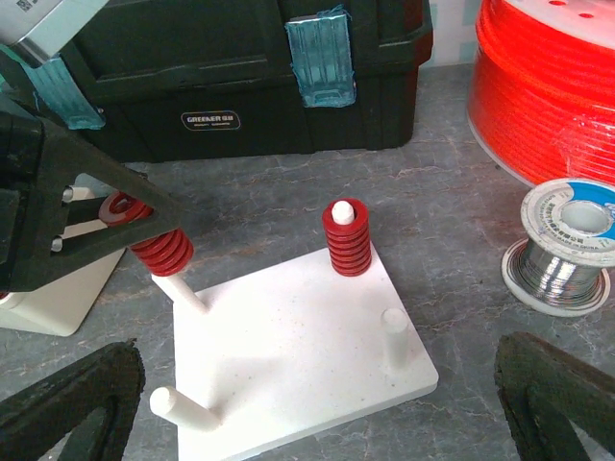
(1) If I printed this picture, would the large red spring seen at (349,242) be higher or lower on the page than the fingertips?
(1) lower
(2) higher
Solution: 2
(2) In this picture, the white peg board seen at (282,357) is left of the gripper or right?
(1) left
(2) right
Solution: 1
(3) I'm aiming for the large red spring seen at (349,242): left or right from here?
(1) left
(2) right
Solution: 2
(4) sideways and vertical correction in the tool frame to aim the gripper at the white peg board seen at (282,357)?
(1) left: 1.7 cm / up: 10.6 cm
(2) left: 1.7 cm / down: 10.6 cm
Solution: 2
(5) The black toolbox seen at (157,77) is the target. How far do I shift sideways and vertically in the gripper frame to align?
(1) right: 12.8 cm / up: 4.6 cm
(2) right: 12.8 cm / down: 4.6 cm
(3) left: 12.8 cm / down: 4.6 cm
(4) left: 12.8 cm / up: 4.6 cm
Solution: 4
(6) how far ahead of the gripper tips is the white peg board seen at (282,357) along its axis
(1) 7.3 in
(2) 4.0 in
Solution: 2
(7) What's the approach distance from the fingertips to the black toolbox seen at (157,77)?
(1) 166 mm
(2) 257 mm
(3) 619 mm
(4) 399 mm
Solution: 2
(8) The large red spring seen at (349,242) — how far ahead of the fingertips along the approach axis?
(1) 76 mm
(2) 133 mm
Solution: 2
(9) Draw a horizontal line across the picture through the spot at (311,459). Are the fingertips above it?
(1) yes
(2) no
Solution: 1
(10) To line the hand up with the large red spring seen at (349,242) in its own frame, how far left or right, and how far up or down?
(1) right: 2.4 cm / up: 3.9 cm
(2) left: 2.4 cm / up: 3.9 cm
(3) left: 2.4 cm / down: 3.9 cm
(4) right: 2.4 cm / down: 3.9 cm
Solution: 4
